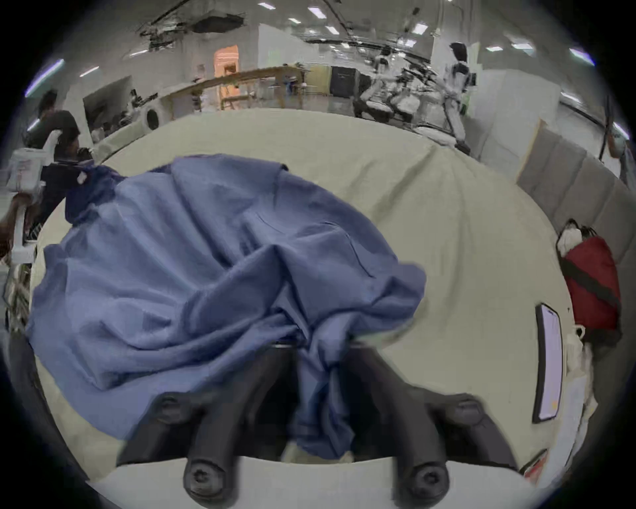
From this vantage point, how far off is point (x=454, y=114) in meters?
1.27 metres

Point (x=411, y=100) vs point (x=369, y=110): is the first one farther from the camera? Yes or no?
yes

depth from camera for point (x=416, y=167)
Give it in meters.
0.31 metres

Can you measure point (x=411, y=100) to point (x=416, y=167) in meters?
4.55 metres

